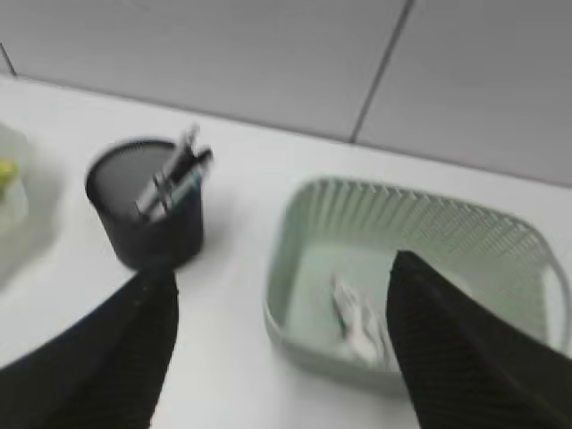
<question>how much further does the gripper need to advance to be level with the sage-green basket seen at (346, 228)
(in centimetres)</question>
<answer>23.9 centimetres in the pointing direction.</answer>
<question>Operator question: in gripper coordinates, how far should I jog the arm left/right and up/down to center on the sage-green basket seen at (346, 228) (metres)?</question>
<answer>Aligning the claw with the sage-green basket seen at (346, 228) in the tool frame takes 0.059 metres right and 0.110 metres down.</answer>
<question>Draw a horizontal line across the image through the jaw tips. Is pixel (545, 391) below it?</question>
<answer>Yes.</answer>
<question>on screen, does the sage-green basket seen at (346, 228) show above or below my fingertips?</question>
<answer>In the photo, the sage-green basket seen at (346, 228) is above the fingertips.</answer>
